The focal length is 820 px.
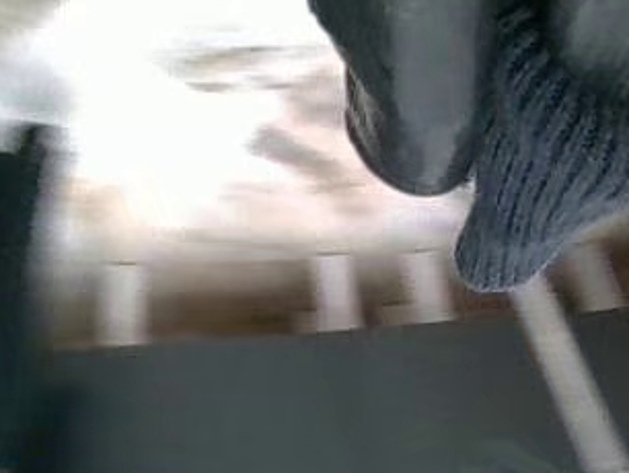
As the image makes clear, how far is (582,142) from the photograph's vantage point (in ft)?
0.209

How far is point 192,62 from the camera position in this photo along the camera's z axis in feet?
3.988

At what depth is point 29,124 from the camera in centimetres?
106.8

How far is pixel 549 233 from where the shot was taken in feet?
0.244

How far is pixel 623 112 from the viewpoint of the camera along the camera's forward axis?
6.3 cm

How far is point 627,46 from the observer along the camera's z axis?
0.196 ft

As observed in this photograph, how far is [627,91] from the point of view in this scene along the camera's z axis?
62mm

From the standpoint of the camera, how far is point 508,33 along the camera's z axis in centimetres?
6.3

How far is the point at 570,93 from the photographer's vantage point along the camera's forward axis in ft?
0.207
